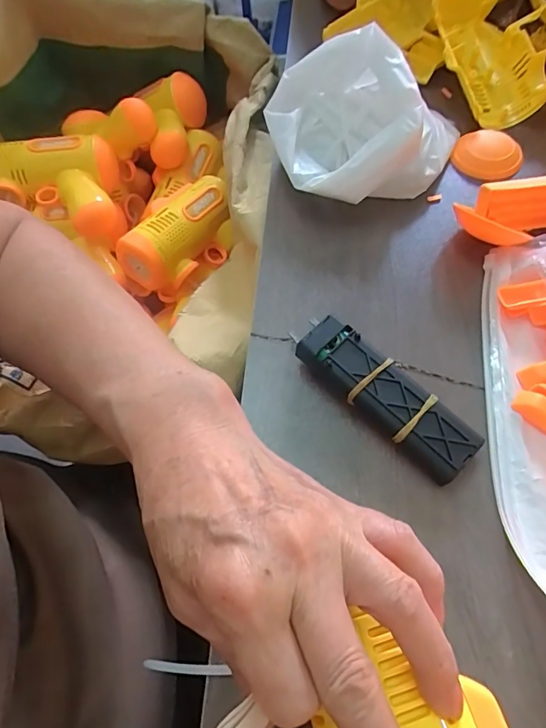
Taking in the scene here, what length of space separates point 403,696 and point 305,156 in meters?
0.326

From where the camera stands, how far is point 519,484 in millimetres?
240

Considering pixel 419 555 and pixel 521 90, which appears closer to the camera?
pixel 419 555

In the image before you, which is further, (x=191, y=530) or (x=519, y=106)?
(x=519, y=106)

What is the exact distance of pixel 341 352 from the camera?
25.9 centimetres

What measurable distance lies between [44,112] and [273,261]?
41.3 cm

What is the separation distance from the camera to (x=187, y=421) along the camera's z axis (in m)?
0.188

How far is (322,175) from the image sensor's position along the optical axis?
0.320 meters

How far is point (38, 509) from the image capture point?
0.263 meters

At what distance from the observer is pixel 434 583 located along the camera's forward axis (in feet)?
0.544

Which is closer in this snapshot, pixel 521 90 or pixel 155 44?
pixel 521 90

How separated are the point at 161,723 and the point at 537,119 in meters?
0.525

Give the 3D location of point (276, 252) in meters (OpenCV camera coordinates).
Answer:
(0.003, -0.080, 0.325)

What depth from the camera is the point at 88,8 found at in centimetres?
46.3

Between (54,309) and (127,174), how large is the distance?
34.4 cm

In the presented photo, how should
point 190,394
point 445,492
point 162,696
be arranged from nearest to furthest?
point 190,394, point 445,492, point 162,696

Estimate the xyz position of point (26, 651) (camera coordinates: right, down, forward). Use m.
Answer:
(-0.115, 0.135, 0.211)

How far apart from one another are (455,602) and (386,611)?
0.096 metres

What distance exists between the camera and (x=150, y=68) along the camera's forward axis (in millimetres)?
518

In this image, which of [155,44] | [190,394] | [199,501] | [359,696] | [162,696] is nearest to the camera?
[359,696]

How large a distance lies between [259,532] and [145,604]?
0.626ft

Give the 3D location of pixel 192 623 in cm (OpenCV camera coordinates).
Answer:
(-2.9, 9.3, 16.1)

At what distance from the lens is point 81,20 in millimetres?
470
